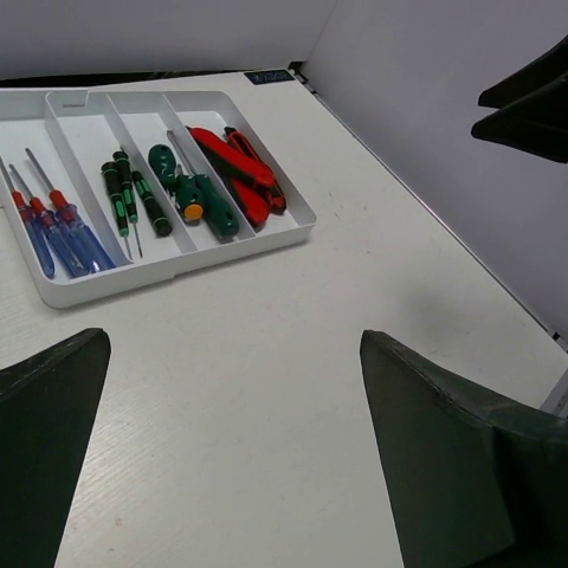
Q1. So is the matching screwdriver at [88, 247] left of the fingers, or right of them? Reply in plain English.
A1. For alignment with the matching screwdriver at [88, 247], the direction of travel is left.

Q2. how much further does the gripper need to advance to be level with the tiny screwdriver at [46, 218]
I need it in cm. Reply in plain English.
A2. The remaining forward travel before the fingers are even with the tiny screwdriver at [46, 218] is 27.0 cm.

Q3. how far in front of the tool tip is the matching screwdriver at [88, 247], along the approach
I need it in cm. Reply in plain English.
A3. The fingertips would come level with the matching screwdriver at [88, 247] after a forward move of 24.6 cm.

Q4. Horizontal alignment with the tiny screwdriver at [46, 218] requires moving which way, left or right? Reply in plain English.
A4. To line up with the tiny screwdriver at [46, 218], the gripper must shift left.

